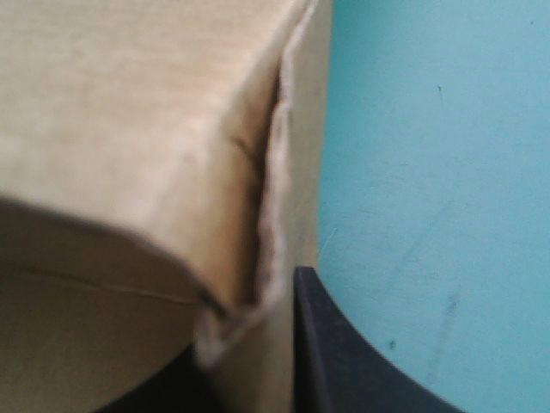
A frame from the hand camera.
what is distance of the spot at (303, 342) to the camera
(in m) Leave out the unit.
0.084
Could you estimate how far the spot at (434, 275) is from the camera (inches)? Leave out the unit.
8.9
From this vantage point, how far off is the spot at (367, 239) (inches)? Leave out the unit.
9.5
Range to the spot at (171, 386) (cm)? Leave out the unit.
6.5
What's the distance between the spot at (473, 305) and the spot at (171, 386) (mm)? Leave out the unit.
193
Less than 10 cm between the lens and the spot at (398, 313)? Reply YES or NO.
NO
